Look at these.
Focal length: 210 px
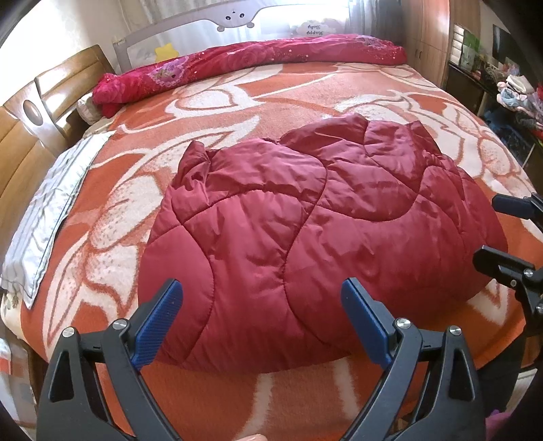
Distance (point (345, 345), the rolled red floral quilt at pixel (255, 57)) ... 109 cm
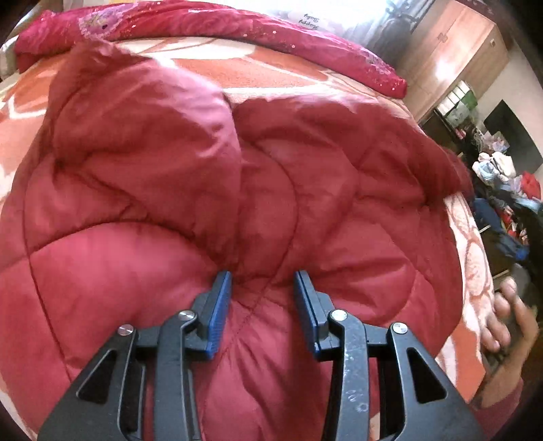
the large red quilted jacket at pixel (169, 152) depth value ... 9 cm
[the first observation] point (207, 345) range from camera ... 14 cm
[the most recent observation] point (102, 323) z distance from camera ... 7 cm
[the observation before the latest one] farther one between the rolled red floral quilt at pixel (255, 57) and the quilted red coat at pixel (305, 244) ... The rolled red floral quilt
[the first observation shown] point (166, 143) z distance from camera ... 51 cm
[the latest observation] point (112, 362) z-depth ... 5 cm
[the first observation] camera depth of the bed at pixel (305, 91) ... 56 cm
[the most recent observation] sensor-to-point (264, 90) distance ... 36 cm
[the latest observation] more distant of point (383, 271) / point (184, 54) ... Point (184, 54)
